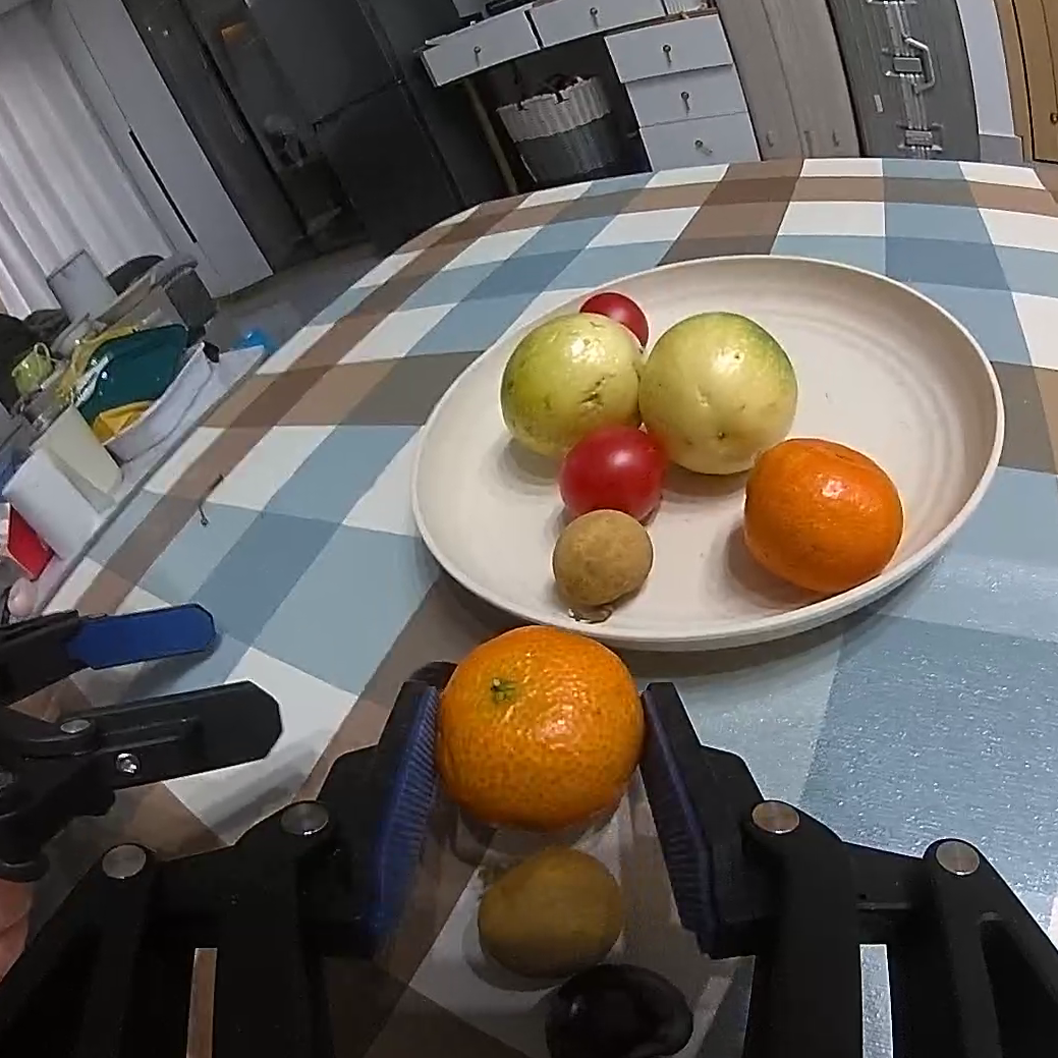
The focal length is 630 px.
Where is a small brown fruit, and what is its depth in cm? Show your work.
Location: (602, 559)
Edge pixels: (556, 594), (643, 525)
Size in the image = √((643 - 556)² + (594 - 525)²) = 111 px
Actual size ≈ 2.9 cm
Distance from the camera = focal length · actual size / size in the image = 630 · 2.9 / 111 = 16.5 cm
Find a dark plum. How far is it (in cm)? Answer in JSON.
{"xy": [615, 1025], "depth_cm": 8.6}
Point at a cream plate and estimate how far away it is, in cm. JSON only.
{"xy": [915, 353], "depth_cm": 18.7}
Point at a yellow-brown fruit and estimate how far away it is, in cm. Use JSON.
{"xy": [551, 913], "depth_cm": 10.3}
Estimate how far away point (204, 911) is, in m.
0.06
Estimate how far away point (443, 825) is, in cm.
14.8
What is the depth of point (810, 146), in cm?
132.2
